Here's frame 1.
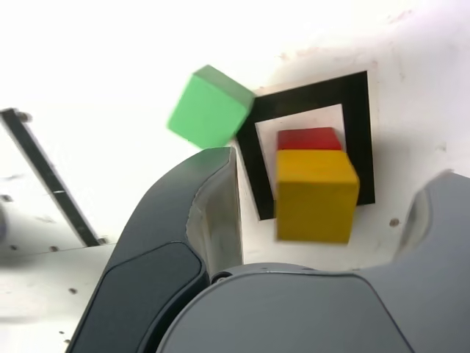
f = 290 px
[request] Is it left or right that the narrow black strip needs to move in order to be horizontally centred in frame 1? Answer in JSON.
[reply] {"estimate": "right"}
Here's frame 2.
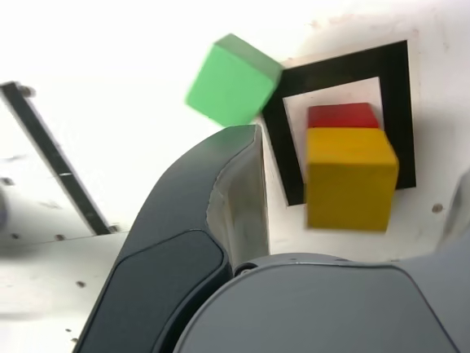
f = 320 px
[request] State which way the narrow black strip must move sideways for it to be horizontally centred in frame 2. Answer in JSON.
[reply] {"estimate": "right"}
